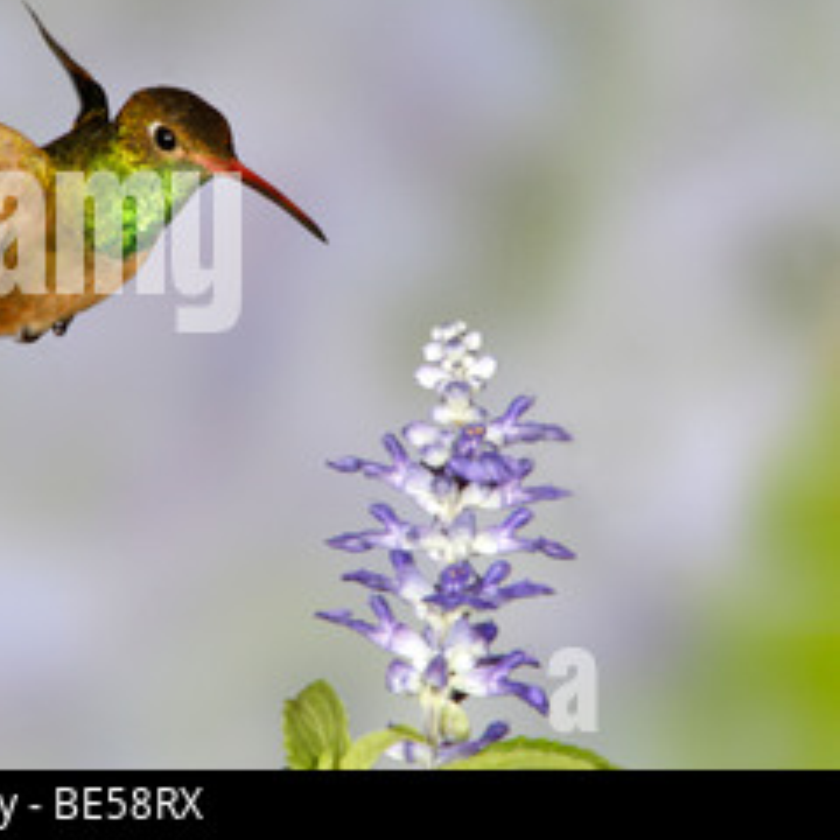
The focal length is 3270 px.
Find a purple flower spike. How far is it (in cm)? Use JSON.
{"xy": [453, 547], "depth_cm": 44.4}
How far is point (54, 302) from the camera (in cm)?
56.8
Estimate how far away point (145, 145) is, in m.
0.561
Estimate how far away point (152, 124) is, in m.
0.560
